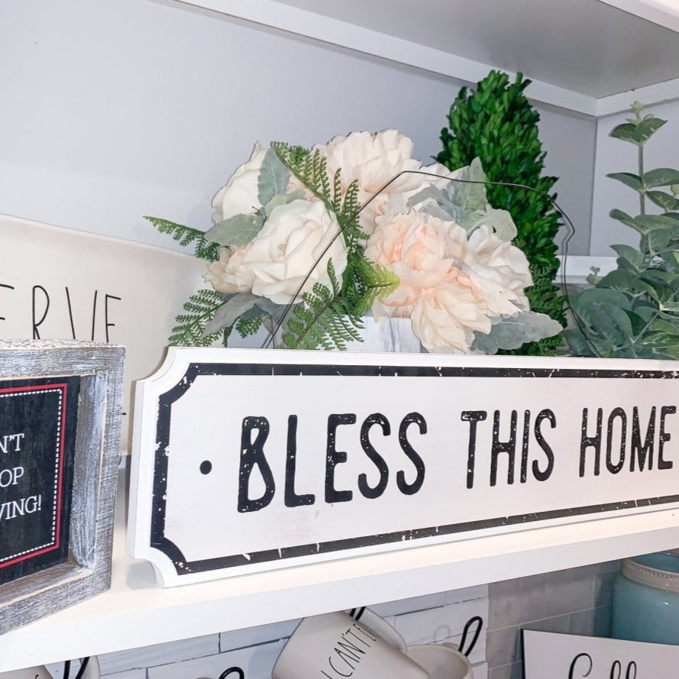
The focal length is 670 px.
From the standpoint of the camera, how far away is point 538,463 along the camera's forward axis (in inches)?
21.7

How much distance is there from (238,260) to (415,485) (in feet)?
0.78

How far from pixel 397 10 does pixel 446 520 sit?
568 mm

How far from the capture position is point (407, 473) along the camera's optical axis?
0.48 m

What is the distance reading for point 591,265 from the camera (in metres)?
0.86

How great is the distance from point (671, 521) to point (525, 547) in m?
0.19

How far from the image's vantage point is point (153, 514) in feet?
1.27

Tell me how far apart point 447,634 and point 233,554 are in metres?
0.63

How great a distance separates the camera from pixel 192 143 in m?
0.74

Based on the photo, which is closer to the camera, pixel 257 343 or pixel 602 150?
pixel 257 343

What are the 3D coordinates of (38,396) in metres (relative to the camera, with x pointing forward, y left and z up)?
(0.35, 0.16, -0.03)

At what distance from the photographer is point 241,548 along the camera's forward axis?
0.42m

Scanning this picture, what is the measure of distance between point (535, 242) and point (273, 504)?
49 cm

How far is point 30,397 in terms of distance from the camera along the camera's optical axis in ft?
1.13

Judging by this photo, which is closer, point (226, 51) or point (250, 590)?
point (250, 590)

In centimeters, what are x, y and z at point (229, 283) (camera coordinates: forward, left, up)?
(59, 10, 5)

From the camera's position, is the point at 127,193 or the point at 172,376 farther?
the point at 127,193

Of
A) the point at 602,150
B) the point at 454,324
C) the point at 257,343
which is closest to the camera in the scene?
the point at 454,324

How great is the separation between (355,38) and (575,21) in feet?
0.84

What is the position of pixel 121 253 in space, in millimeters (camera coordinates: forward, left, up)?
(622, 204, 80)

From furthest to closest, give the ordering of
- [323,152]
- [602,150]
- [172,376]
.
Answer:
1. [602,150]
2. [323,152]
3. [172,376]

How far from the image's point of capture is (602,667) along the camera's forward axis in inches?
36.6

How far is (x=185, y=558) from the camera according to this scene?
40cm
